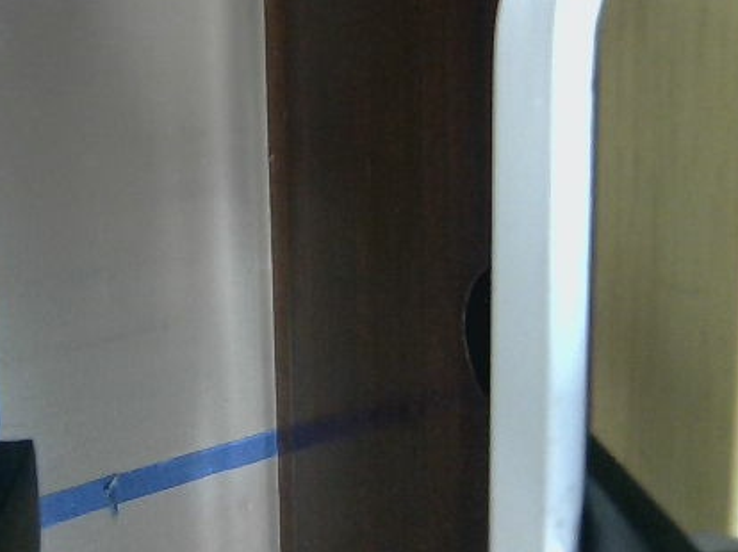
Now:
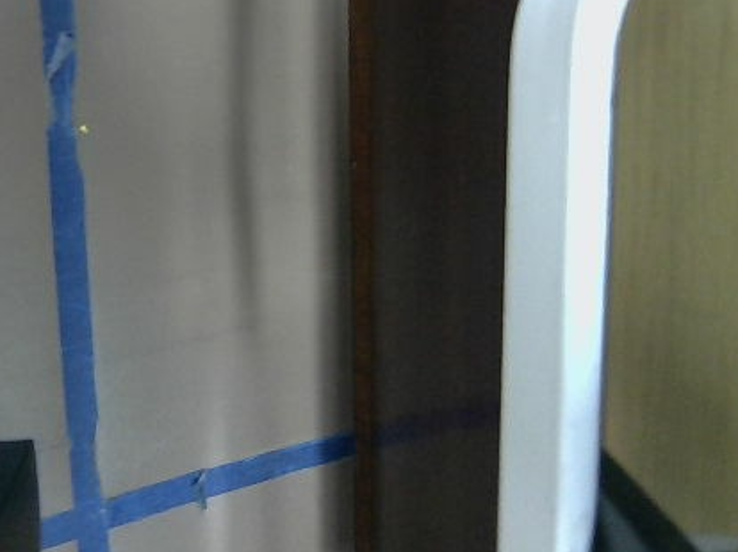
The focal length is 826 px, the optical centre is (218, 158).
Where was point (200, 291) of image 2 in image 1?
[108, 290]
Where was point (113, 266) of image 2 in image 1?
[12, 265]
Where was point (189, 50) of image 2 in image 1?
[91, 40]
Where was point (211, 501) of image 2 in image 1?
[123, 506]
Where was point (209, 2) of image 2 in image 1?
out of view
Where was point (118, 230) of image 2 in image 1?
[17, 228]
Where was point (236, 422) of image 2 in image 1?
[149, 425]
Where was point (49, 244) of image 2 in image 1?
out of view
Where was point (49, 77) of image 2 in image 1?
out of view
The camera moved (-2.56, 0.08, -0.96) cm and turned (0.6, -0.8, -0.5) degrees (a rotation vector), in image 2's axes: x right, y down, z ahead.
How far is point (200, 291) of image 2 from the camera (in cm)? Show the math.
Match in image 1: (108, 290)
Lens distortion: small
Without the rotation = (108, 290) rotated by (-0.6, 0.8, 0.5) degrees = (118, 298)
Shift in x = 118 − 200 = -82 px
Pixels from centre = 118 − 218 = -100 px
Depth = (focal length × move right − pixels from centre × move ahead) ÷ shift = (826 × (-2.56) − (-100) × (-0.96)) ÷ (-82) = (-2114.56 − 96) ÷ (-82) = -2210.56 ÷ (-82) = 27.0 cm
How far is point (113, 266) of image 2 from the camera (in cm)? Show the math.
Match in image 1: (12, 265)
Lens distortion: small
Without the rotation = (12, 265) rotated by (-0.6, 0.8, 0.5) degrees = (23, 272)
Shift in x = 23 − 113 = -90 px
Pixels from centre = 23 − 218 = -195 px
Depth = (focal length × move right − pixels from centre × move ahead) ÷ shift = (826 × (-2.56) − (-195) × (-0.96)) ÷ (-90) = (-2114.56 − 187.2) ÷ (-90) = -2301.76 ÷ (-90) = 25.6 cm
